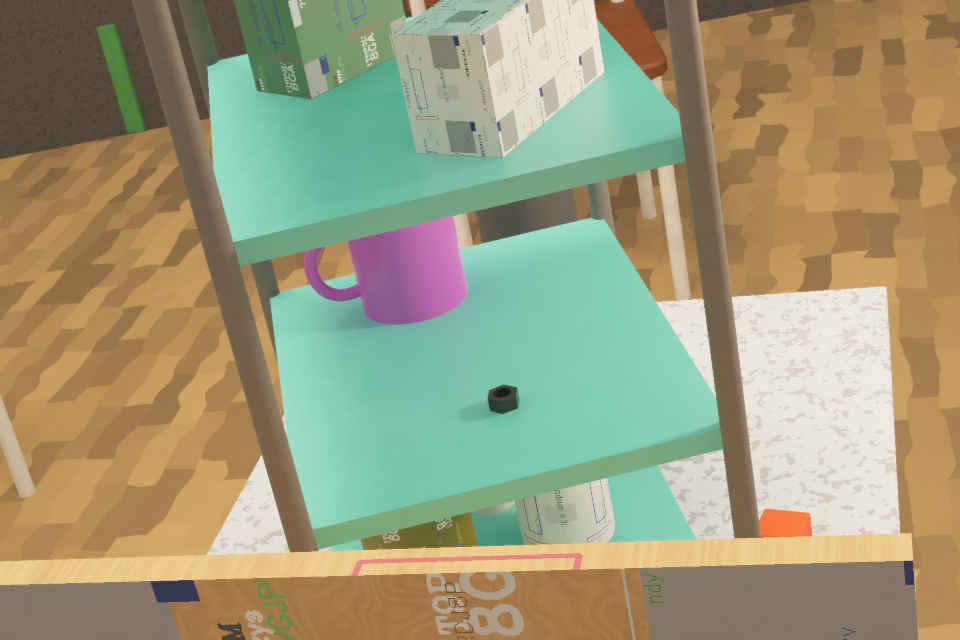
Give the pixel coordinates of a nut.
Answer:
(503,399)

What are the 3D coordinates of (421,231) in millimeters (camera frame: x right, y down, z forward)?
(-43, -65, 1190)

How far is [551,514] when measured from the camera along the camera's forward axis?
1230mm

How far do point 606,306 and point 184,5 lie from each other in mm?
382

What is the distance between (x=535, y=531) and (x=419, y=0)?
1981 millimetres

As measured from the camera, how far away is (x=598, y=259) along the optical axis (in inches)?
49.56

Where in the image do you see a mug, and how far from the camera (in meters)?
(401, 273), 1.200 meters

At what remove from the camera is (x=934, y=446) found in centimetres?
241.5

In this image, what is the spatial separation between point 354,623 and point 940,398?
6.261ft

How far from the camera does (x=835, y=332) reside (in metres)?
1.521

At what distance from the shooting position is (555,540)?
1.241 metres

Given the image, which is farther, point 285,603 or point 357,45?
point 357,45

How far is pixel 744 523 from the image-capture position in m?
1.040

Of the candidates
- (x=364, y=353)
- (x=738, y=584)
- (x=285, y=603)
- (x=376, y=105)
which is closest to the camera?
(x=738, y=584)

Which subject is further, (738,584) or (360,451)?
(360,451)

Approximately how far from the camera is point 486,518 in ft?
4.350

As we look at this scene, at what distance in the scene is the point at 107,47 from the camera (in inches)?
167.69

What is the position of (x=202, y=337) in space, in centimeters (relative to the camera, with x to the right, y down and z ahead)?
(-54.7, 3.4, 318.8)

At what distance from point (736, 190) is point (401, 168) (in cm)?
246.4
